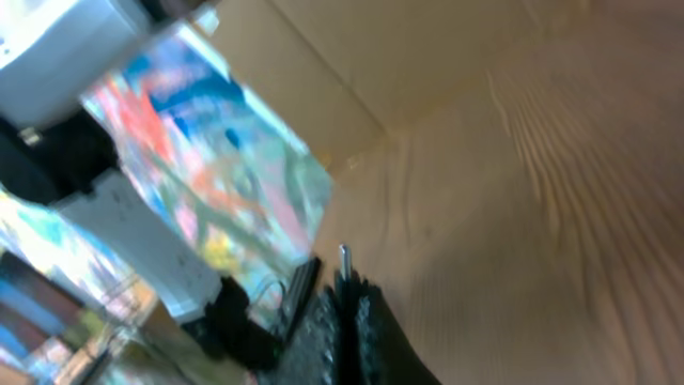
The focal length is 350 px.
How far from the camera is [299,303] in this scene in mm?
585

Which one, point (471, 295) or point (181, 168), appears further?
point (181, 168)

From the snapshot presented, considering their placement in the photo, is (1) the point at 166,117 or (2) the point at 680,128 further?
(1) the point at 166,117

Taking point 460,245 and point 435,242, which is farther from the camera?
point 435,242

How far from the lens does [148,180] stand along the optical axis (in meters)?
1.156

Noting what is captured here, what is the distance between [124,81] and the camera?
0.965 meters

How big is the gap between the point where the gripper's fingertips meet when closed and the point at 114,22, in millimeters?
262

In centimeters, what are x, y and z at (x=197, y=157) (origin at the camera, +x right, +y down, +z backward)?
(-44.0, -10.3, -107.6)

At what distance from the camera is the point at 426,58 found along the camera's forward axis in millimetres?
764

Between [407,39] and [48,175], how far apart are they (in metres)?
0.679

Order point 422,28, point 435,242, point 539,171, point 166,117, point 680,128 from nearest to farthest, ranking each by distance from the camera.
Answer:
point 680,128
point 539,171
point 435,242
point 422,28
point 166,117

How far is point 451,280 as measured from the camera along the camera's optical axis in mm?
410

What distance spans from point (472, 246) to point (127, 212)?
400 mm

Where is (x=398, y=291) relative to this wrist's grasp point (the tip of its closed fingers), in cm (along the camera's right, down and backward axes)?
(8.0, 10.0, -37.0)

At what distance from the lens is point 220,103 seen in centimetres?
95.9

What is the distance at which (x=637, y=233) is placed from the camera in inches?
11.69

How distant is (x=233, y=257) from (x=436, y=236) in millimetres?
983

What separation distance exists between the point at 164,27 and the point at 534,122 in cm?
48.9

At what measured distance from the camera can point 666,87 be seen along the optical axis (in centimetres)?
38.4

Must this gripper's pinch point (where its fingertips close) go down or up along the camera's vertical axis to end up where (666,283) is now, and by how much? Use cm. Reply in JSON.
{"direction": "down", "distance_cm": 3.5}

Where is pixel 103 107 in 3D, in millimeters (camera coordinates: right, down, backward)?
(-703, -249, -1025)

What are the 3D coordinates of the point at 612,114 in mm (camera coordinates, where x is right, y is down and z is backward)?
(327, -90, -409)

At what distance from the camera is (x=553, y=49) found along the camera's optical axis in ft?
2.017

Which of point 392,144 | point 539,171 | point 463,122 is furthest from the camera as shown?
point 392,144

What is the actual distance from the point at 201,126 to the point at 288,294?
61.8 cm

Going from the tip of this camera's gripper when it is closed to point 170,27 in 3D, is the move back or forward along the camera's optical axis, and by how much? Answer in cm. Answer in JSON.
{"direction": "forward", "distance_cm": 15.7}

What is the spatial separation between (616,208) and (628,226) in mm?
26
